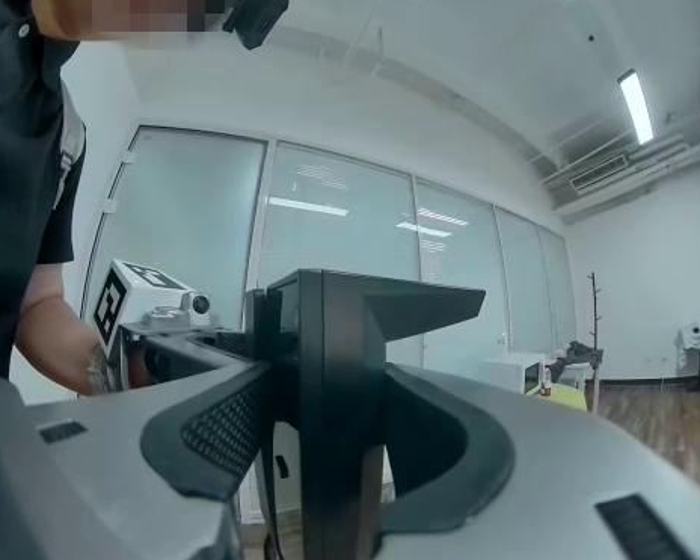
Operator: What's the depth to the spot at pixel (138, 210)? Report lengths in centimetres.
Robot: about 89.0 centimetres
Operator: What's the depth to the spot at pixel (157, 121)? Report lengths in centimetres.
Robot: about 91.3 centimetres
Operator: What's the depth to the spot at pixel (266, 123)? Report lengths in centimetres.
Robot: about 121.4 centimetres
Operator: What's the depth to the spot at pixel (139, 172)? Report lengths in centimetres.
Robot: about 89.3 centimetres
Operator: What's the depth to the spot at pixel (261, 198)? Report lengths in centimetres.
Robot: about 117.0 centimetres
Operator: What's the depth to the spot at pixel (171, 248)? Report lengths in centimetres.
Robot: about 96.0 centimetres
